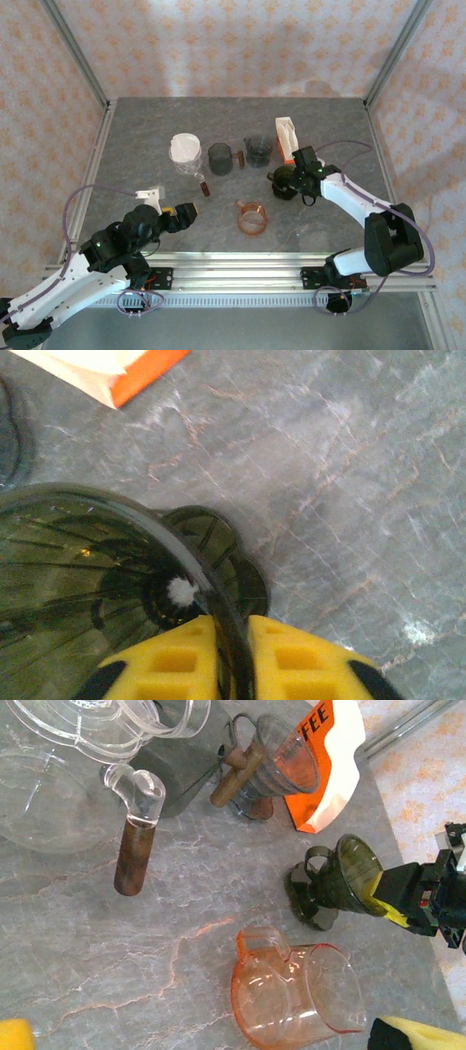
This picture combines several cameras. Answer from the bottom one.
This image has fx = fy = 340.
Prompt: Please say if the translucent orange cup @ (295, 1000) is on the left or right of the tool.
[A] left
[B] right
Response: B

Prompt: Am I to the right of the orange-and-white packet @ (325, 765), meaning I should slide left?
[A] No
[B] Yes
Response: A

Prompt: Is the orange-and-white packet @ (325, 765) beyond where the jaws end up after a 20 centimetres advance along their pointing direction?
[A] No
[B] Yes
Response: B

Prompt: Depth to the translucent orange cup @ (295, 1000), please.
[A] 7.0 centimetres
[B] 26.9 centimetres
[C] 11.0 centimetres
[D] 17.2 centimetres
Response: B

